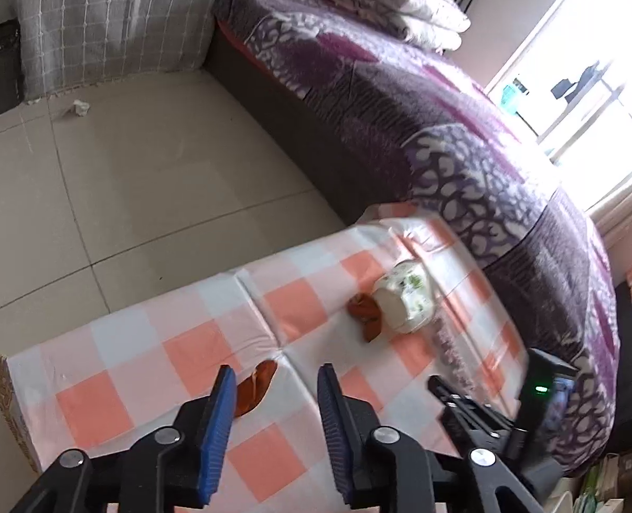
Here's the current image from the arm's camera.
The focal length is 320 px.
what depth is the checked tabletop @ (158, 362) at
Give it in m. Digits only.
0.241

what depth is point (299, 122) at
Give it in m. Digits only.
0.796

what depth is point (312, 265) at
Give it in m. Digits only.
0.368

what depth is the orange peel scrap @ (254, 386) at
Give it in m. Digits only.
0.252

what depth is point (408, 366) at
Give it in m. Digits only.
0.355

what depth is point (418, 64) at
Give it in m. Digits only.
1.050

